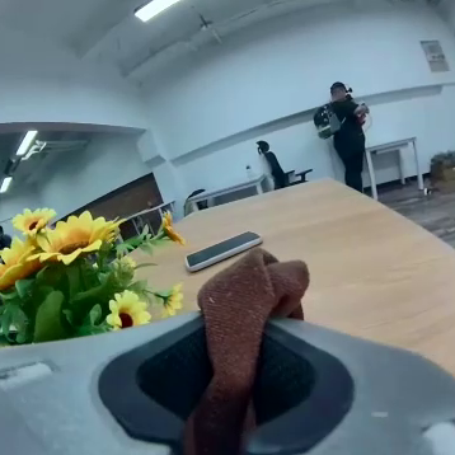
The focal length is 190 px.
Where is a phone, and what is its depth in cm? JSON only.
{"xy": [238, 244], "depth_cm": 41.2}
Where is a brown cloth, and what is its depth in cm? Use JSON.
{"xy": [233, 352], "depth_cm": 8.2}
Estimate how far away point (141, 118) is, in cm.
293.4
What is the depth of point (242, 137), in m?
2.942
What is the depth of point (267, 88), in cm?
254.5
